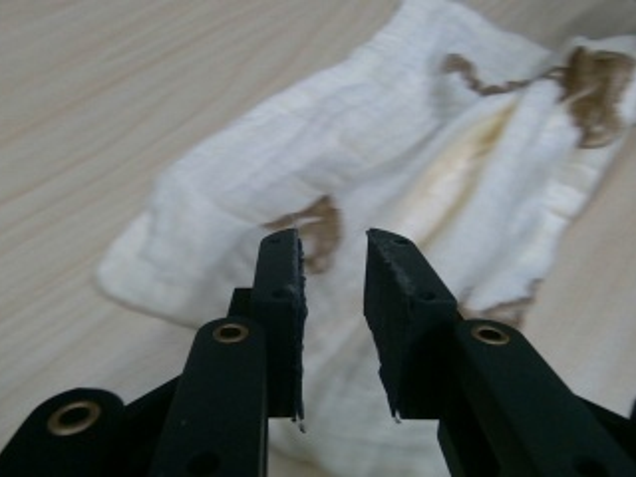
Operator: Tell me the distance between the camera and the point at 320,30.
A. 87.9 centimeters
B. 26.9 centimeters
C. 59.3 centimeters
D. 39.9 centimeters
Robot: B
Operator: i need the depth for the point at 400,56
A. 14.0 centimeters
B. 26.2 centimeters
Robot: B
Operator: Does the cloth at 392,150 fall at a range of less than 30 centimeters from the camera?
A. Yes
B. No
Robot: A
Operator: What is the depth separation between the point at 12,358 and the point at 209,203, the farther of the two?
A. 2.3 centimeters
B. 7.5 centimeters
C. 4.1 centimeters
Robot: C
